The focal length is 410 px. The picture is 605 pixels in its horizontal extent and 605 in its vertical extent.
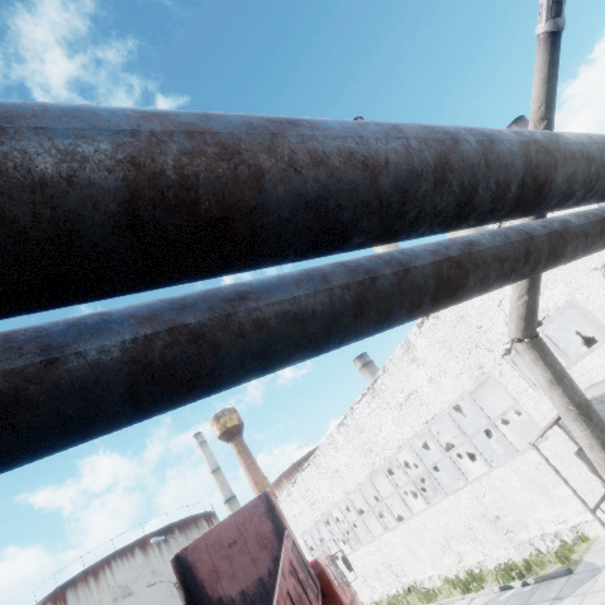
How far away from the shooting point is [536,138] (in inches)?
101

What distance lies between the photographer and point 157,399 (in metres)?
1.90

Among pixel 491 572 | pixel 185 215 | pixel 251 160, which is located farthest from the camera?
pixel 491 572

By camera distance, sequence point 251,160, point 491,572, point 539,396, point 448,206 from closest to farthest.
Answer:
point 251,160 → point 448,206 → point 539,396 → point 491,572

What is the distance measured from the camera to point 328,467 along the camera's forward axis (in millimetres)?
21122

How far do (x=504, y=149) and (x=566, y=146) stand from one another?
2.73 ft

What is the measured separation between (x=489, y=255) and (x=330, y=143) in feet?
7.94

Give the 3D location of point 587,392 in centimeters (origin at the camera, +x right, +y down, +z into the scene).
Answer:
(671, 214, 917)

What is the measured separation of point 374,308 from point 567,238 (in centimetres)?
300

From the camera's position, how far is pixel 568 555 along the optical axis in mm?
10223

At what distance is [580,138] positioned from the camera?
2982 millimetres

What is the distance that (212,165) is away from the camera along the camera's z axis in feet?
4.23

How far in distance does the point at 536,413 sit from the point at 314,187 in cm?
1244

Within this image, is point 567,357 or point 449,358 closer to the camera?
point 567,357

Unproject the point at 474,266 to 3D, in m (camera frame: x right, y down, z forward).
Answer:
(1.42, -0.29, 3.32)

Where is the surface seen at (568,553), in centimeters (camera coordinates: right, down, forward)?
(738, 696, 1048)

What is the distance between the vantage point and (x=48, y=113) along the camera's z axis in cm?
113

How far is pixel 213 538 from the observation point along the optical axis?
10475mm

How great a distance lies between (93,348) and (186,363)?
40cm

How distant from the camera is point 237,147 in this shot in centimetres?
136

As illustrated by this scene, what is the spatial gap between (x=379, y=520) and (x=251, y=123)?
2076 cm

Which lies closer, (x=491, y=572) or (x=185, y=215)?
(x=185, y=215)

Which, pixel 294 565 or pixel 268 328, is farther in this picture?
pixel 294 565
